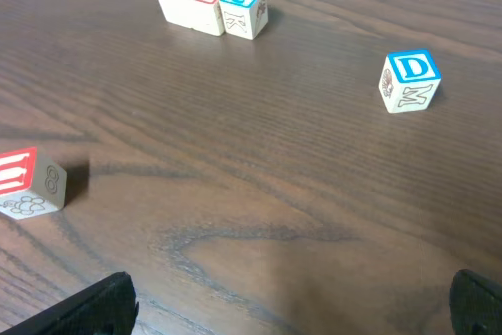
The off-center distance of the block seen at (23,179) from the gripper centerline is 15.4 centimetres to the left.
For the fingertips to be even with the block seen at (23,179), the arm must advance 9.6 centimetres.
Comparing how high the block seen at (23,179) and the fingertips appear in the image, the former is higher.
